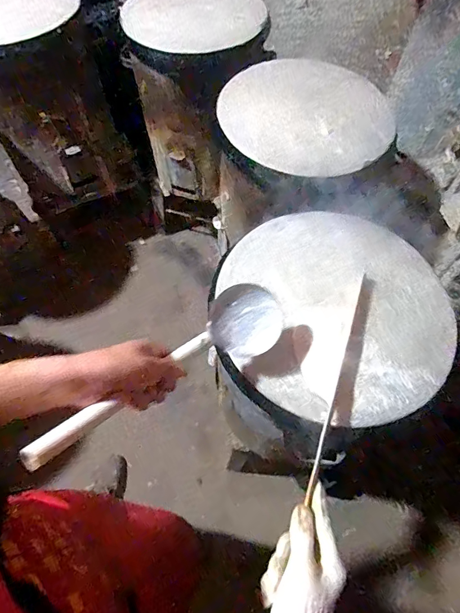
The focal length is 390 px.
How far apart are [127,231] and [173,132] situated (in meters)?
0.55

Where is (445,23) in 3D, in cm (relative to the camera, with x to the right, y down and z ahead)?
(52.8, -69.6, 93.7)

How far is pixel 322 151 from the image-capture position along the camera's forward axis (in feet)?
2.48

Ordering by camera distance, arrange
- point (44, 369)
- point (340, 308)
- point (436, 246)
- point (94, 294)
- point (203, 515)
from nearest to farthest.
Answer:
point (44, 369) → point (340, 308) → point (436, 246) → point (203, 515) → point (94, 294)

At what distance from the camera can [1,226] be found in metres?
1.38

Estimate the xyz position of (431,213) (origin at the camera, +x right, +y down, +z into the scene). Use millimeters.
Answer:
(544, -253, 1043)

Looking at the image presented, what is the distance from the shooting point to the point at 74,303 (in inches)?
62.78

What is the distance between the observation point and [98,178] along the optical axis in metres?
1.31

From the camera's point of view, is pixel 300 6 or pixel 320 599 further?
pixel 300 6

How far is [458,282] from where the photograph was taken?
0.96 m

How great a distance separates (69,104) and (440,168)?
1071mm

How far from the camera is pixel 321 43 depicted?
55.11 inches

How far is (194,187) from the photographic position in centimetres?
128.3

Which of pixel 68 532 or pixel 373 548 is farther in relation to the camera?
pixel 373 548

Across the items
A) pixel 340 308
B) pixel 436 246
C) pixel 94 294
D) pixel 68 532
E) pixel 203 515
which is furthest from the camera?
pixel 94 294

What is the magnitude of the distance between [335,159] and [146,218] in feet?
3.10

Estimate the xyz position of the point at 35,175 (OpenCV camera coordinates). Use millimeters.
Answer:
(-635, -430, 1254)

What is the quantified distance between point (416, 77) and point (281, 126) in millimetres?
542

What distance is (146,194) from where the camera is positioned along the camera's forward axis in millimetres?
1464

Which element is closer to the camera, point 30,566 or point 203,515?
point 30,566

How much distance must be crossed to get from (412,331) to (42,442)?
1.693 feet

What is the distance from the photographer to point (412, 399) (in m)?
0.55

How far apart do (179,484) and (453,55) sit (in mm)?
1414
